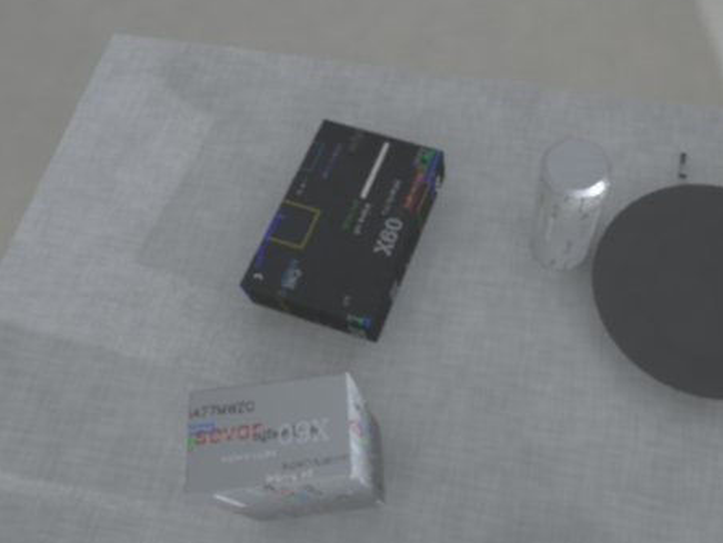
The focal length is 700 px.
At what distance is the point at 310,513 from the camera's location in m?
0.55

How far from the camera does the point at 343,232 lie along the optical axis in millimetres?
611

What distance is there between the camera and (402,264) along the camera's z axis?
24.04 inches

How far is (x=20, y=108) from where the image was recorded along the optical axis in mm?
1879

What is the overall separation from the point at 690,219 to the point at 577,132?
140 mm

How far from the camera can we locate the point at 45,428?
0.62 m

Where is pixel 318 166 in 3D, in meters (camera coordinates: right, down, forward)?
(-0.036, -0.095, 0.644)

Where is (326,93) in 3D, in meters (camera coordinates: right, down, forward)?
(-0.033, -0.182, 0.731)

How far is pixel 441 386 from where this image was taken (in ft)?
1.91

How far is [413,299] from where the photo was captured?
62.0cm

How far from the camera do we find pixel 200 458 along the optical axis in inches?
16.94

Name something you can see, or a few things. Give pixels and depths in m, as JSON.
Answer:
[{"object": "plate", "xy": [712, 291], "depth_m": 0.575}]
